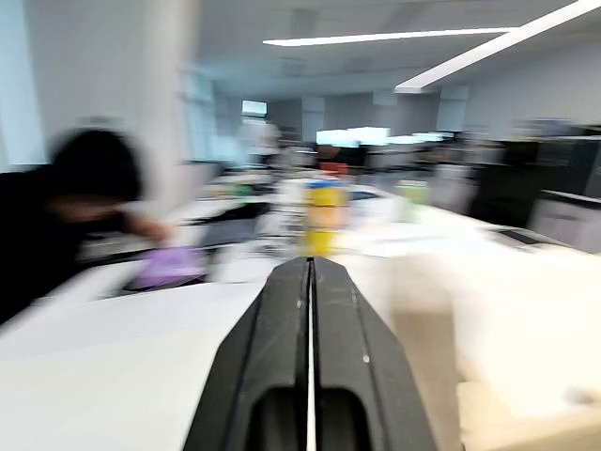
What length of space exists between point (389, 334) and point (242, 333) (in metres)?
0.032

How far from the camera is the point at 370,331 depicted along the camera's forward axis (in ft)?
0.204

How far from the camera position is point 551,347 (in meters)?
0.396

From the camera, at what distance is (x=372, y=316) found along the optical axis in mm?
66

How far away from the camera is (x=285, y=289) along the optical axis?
73 mm

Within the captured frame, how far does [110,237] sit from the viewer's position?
2.872ft

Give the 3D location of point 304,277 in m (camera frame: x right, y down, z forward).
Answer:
(-0.001, 0.009, 0.079)

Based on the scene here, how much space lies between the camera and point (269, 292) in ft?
0.235

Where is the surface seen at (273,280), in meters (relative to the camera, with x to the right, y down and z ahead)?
(-0.009, 0.009, 0.077)

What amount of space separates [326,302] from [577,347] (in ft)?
1.660

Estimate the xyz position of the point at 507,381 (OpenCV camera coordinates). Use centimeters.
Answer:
(24.2, 16.4, 34.3)

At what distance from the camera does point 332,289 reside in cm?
7.3

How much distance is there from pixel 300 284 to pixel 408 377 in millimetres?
33

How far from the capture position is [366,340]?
0.060 m

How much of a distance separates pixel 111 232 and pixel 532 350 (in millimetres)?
1047

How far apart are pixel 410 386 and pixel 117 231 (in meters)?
1.028

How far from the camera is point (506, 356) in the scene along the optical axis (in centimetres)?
38.5

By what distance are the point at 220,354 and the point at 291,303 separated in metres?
0.019
